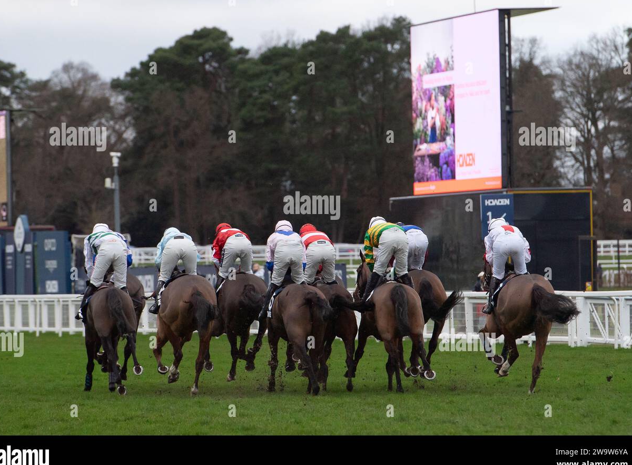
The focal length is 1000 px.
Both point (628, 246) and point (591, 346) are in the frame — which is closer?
point (591, 346)

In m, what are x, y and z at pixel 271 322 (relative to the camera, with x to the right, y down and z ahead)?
(-0.48, 0.98, 10.77)

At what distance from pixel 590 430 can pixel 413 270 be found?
4.25m

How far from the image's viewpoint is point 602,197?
131 ft

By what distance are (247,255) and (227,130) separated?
36.4m

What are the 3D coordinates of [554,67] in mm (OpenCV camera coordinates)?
(11061, -7646, 46125)

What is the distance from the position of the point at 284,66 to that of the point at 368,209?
800 centimetres

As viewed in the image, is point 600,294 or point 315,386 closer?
point 315,386

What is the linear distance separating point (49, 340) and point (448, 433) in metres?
12.7

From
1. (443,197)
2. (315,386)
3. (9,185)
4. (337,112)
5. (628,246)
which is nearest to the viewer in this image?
(315,386)

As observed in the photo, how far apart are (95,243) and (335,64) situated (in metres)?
34.9

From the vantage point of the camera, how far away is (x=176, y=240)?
11236 mm

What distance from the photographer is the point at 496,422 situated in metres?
8.10

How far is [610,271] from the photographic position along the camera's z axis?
2727 cm

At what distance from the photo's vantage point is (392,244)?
10.6 metres

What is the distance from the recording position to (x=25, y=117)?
5211 cm

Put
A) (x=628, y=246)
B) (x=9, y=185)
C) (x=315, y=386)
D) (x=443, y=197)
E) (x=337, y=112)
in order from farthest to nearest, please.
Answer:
(x=337, y=112), (x=628, y=246), (x=9, y=185), (x=443, y=197), (x=315, y=386)

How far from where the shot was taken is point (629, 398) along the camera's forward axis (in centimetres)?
944

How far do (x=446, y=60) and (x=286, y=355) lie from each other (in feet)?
35.9

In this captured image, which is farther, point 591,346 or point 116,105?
point 116,105

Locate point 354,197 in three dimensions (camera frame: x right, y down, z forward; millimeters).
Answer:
(1778, -1609, 45723)

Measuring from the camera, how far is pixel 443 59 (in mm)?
22098

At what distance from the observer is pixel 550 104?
40.8 m
